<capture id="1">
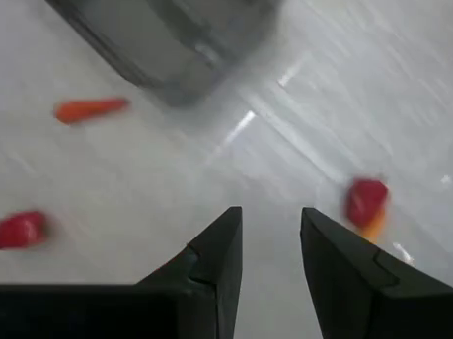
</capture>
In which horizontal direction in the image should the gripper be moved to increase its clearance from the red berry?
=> right
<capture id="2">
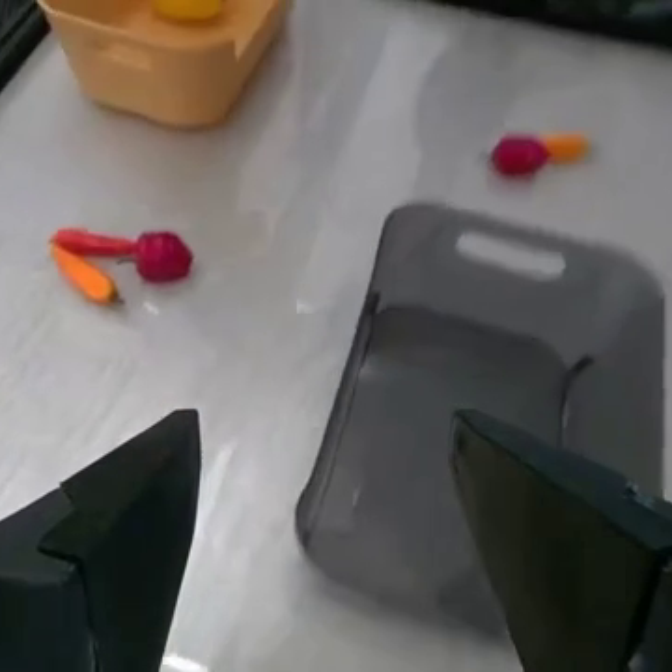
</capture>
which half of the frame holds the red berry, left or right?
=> left
